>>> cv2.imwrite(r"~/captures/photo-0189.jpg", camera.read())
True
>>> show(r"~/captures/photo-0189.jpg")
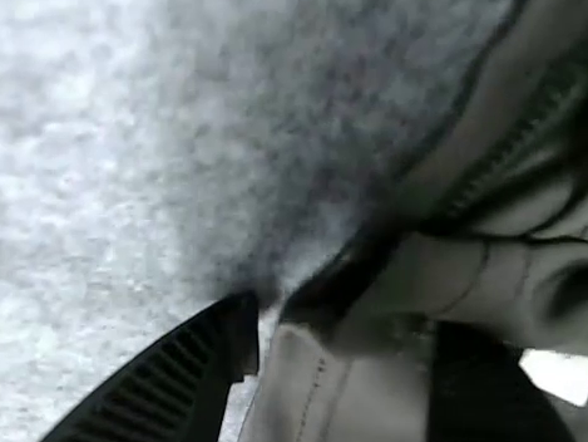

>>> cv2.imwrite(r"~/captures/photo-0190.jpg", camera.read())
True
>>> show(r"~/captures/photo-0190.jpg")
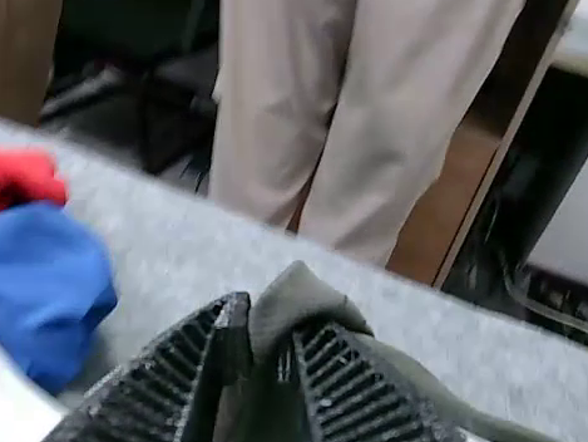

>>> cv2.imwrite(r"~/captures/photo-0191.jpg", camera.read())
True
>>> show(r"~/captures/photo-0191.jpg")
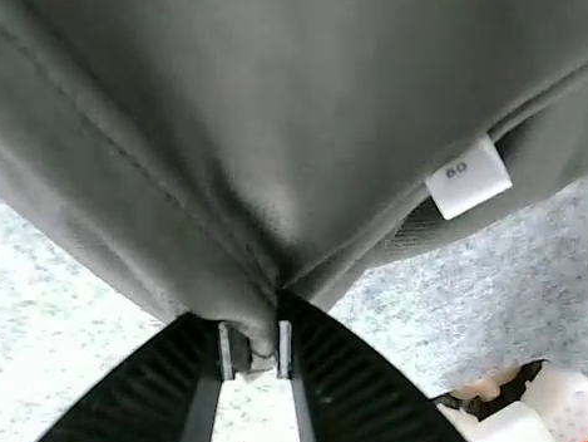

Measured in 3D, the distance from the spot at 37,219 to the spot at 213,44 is 59 mm.
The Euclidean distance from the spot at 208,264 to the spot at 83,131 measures 39 mm.
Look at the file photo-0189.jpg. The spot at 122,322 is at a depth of 117 mm.
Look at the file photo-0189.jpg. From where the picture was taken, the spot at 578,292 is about 119 mm away.
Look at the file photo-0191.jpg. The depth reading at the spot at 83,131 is 115 mm.
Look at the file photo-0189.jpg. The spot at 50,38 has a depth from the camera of 69 mm.
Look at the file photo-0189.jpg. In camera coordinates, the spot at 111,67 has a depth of 73 mm.
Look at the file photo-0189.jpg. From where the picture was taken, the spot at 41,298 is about 108 mm away.
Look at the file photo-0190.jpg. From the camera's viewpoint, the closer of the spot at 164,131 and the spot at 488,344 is the spot at 488,344.
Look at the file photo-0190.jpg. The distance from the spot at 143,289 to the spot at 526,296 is 1193 mm.
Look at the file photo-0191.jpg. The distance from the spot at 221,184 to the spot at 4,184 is 48 mm.
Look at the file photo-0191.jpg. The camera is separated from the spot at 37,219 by 133 mm.
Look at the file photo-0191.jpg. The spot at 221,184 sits 134 mm from the camera.
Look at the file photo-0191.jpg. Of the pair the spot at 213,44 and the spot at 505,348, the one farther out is the spot at 505,348.
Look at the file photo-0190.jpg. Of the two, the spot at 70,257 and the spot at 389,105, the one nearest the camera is the spot at 70,257.
